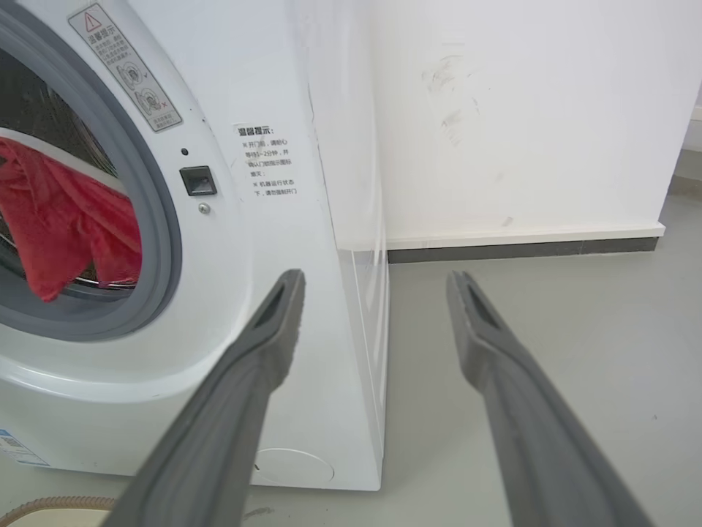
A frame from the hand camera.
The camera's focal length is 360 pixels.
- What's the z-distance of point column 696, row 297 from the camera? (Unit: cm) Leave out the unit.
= 72.4
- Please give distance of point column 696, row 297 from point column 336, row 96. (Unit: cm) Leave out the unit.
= 89.4
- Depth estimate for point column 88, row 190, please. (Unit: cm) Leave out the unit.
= 36.3
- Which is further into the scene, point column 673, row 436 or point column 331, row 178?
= point column 673, row 436
